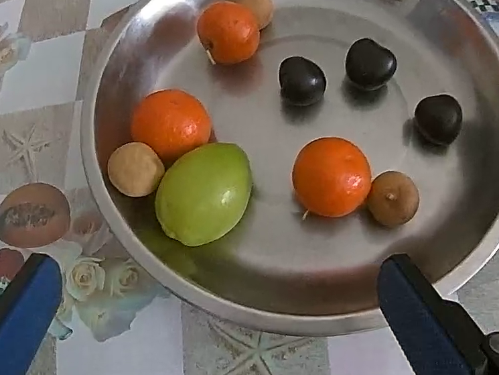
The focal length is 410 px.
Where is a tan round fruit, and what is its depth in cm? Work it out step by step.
Pixel: (134, 169)
Endpoints: (115, 150), (155, 189)
Apparent size = √((155 - 115)² + (189 - 150)²) = 56 px
Real size ≈ 2.5 cm
Depth = focal length · real size / apparent size = 410 · 2.5 / 56 = 18.3 cm
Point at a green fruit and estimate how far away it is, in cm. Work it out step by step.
Pixel: (205, 190)
Endpoints: (157, 218), (250, 172)
Apparent size = √((250 - 157)² + (218 - 172)²) = 104 px
Real size ≈ 4.5 cm
Depth = focal length · real size / apparent size = 410 · 4.5 / 104 = 17.7 cm
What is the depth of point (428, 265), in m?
0.158
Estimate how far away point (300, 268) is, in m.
0.181
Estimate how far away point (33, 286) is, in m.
0.092
